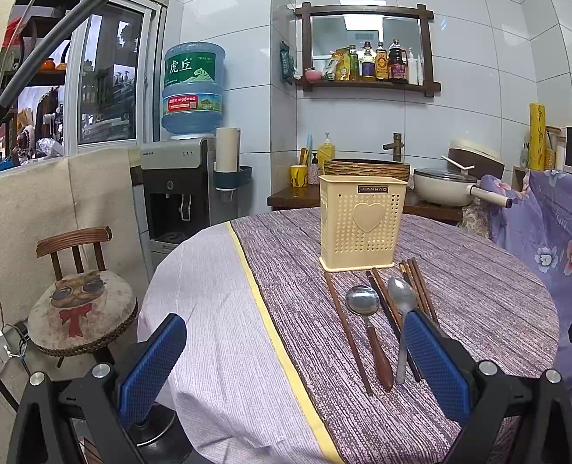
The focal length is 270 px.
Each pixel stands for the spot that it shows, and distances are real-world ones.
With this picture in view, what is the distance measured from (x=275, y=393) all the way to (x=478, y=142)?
152.9 centimetres

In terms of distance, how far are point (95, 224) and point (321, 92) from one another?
1252 mm

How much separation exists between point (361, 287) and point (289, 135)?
110.8cm

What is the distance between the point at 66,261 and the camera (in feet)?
2.030

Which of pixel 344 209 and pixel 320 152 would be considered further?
pixel 320 152

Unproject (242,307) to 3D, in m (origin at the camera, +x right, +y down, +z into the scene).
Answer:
(-0.059, 0.101, 0.345)

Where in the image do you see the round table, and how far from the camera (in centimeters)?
[468,275], 40.5 centimeters

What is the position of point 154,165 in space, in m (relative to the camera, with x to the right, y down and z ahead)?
(-0.510, -0.259, 0.936)

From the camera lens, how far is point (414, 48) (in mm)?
1072

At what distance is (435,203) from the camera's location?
94.6 cm

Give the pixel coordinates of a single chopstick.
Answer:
[348,332]

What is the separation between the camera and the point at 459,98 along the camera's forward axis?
1087 millimetres

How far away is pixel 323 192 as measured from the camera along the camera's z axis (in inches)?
17.17

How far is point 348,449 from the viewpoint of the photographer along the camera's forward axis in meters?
0.150

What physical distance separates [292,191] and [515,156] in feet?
4.249

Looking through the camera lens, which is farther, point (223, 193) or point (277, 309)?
point (223, 193)

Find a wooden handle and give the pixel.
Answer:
(381, 365)

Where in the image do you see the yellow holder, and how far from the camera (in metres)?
(363, 222), 0.420 metres

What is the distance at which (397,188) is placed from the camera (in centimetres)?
40.6

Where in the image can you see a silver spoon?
(401, 310)

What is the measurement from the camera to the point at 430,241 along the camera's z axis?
1.863ft

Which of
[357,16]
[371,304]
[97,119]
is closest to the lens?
[371,304]
